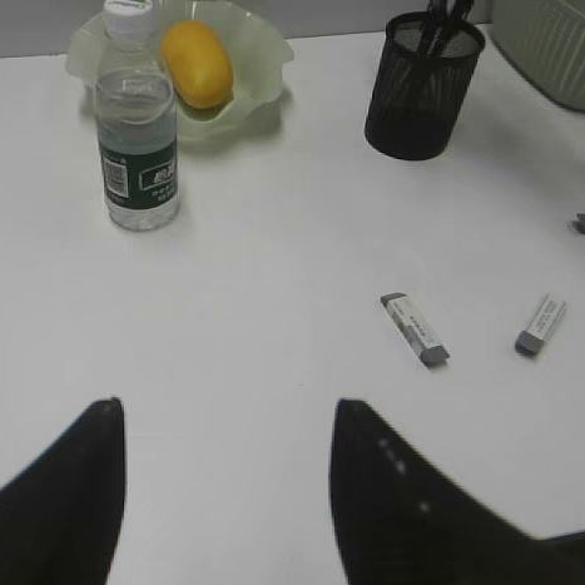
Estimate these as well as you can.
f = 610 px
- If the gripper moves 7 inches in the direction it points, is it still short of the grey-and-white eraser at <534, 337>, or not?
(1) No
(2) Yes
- (2) Yes
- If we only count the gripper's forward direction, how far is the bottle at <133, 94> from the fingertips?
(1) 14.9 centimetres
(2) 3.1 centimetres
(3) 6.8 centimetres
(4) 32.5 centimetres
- (4) 32.5 centimetres
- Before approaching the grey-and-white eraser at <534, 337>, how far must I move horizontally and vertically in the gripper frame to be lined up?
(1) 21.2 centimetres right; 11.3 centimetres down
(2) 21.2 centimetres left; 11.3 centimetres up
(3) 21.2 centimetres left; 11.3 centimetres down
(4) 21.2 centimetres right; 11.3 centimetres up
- (1) 21.2 centimetres right; 11.3 centimetres down
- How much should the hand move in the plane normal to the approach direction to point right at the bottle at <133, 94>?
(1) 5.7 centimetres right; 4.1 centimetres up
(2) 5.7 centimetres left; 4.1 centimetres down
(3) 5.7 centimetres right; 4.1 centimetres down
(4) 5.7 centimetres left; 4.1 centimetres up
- (4) 5.7 centimetres left; 4.1 centimetres up
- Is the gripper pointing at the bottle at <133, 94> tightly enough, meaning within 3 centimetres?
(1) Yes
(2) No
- (2) No
